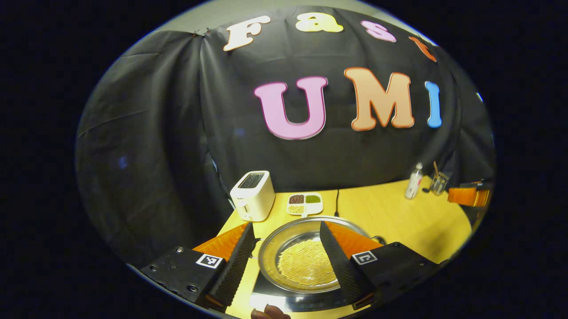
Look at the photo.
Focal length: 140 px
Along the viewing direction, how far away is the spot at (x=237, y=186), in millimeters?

566 mm

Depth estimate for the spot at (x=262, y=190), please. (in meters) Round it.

0.55 m

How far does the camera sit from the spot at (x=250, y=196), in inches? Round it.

20 in

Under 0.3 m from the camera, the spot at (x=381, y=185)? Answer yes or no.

No

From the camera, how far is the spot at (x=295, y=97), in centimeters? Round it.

52 cm

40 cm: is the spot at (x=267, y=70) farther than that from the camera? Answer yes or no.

Yes

